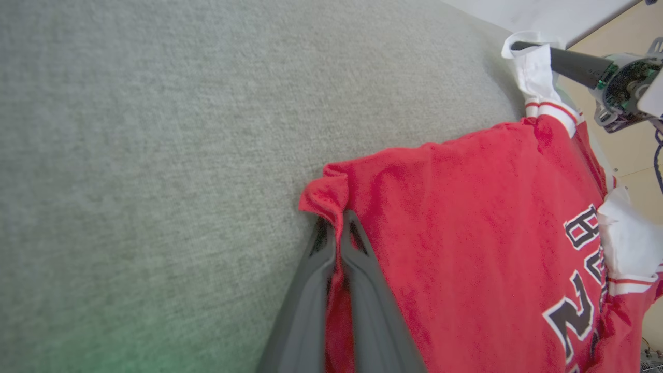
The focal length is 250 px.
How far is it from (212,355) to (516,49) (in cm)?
31.4

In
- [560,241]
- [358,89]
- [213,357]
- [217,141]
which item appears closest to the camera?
[213,357]

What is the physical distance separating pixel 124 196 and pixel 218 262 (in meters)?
0.034

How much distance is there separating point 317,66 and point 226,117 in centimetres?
5.6

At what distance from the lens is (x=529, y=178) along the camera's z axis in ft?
0.599

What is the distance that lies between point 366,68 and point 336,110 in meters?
0.041

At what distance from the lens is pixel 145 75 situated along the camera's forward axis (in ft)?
0.289

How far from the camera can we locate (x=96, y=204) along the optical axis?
0.227ft

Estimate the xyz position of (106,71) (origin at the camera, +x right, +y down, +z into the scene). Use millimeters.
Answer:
(-76, -37, 83)

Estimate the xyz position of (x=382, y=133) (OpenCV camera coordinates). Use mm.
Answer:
(26, -23, 130)

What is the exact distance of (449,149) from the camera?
14.2 centimetres

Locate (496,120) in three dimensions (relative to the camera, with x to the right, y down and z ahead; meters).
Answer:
(0.129, -0.046, 0.195)

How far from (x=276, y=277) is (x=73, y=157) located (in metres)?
0.070

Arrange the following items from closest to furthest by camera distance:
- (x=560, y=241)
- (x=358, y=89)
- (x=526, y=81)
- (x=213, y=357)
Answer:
(x=213, y=357), (x=358, y=89), (x=560, y=241), (x=526, y=81)

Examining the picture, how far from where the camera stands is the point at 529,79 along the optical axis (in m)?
0.230

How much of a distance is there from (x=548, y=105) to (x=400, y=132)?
7.59 inches

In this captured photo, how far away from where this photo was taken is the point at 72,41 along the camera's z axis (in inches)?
3.22

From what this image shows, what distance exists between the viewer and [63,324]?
0.058m

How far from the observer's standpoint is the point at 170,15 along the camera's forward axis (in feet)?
0.336

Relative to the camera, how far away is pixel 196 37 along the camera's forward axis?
0.104 metres

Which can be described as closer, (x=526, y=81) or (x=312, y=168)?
(x=312, y=168)

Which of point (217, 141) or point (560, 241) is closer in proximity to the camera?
point (217, 141)

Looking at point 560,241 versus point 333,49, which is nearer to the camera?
point 333,49
